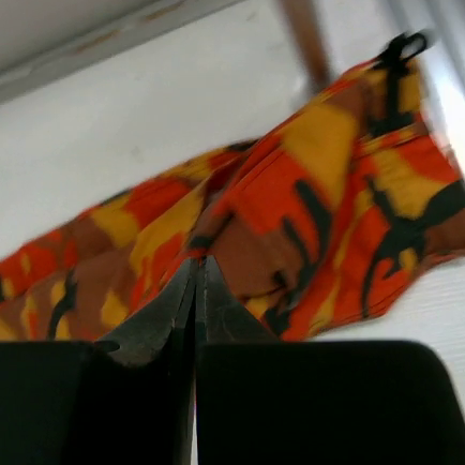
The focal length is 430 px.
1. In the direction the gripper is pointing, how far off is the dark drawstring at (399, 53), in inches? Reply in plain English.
The forward distance from the fingertips along the gripper's axis to the dark drawstring at (399, 53) is 7.5 inches.
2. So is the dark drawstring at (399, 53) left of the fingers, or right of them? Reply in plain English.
To bring the tool in line with the dark drawstring at (399, 53), nudge it right.
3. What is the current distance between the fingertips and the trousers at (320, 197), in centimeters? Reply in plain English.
From the end effector fingertips to the trousers at (320, 197) it is 14.9 centimeters.
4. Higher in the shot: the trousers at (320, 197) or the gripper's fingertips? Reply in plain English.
The trousers at (320, 197) is higher in the shot.
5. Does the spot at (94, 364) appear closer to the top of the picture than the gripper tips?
No.
